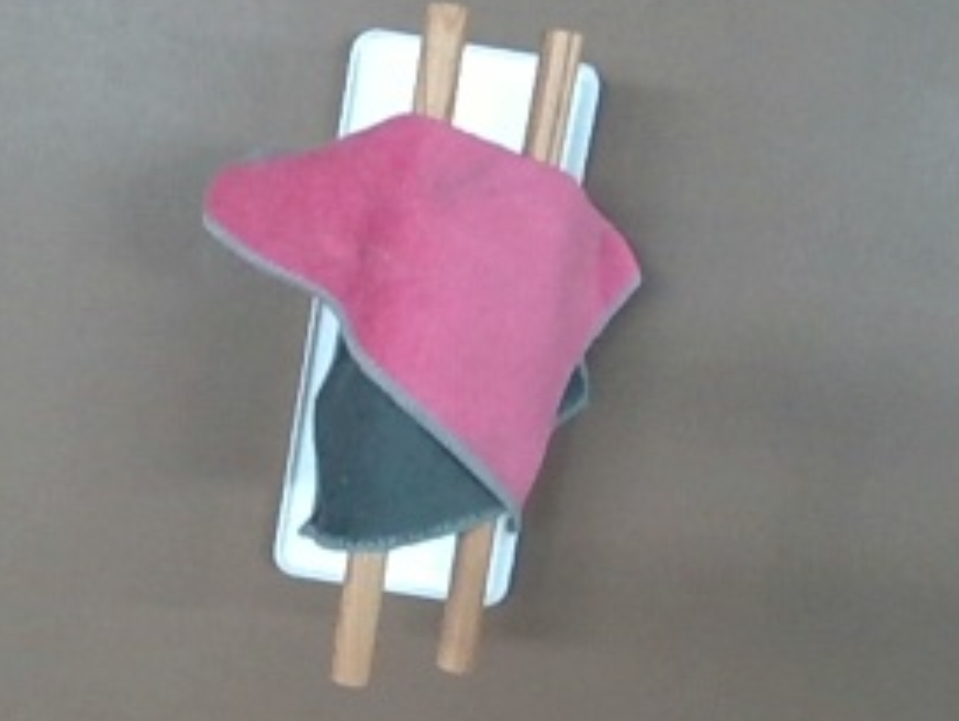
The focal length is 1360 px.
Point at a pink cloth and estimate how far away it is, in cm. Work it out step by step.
Pixel: (467, 260)
Edge pixels: (356, 354), (535, 162)
Apparent span = √((535 - 356)² + (354 - 162)²) = 262 px
True span ≈ 9.1 cm
Depth = focal length · true span / apparent span = 1360 · 9.1 / 262 = 47.2 cm
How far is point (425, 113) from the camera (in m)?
0.464
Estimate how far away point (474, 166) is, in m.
0.463
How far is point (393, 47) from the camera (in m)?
0.569
